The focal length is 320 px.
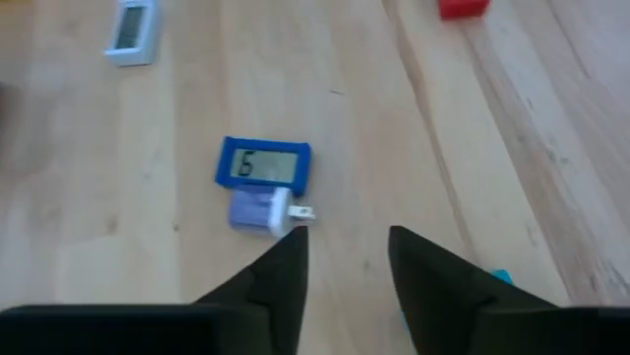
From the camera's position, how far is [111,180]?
0.244 metres

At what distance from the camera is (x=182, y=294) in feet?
0.689

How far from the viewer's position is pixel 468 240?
198 millimetres

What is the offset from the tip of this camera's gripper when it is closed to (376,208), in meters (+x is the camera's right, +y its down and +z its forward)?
(0.029, -0.001, 0.102)

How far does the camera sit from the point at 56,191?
0.247m

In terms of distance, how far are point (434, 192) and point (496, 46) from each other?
126 millimetres

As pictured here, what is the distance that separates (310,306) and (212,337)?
0.567 feet

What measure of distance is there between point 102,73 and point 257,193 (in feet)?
0.668

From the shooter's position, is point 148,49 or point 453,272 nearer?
point 453,272

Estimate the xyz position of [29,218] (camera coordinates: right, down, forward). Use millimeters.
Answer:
(-222, 29, 243)

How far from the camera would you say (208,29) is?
0.915ft

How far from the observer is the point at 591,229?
0.627 feet

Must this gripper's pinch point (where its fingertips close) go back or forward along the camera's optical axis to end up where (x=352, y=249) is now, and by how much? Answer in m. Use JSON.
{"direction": "forward", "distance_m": 0.095}

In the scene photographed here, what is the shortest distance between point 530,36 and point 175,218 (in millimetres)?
294

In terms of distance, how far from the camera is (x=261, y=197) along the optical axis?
0.630ft

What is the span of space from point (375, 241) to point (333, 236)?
0.090ft

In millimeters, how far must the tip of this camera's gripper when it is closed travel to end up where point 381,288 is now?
102

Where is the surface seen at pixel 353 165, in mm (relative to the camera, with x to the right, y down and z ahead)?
(25, -11, 223)

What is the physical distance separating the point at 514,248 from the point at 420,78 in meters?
0.132

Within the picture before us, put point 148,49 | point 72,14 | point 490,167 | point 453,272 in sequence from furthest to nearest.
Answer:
point 72,14, point 148,49, point 490,167, point 453,272

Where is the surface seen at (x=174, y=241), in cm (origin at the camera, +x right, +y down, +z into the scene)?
(-10.0, 4.2, 22.2)

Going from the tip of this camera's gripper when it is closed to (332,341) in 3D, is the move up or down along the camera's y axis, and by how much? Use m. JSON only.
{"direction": "down", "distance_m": 0.077}

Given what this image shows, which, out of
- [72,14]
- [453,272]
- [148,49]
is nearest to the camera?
[453,272]

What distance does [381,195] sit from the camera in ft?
0.701

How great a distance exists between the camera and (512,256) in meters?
0.192

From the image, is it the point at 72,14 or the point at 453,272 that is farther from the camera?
the point at 72,14

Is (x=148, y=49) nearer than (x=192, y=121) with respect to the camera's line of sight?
No
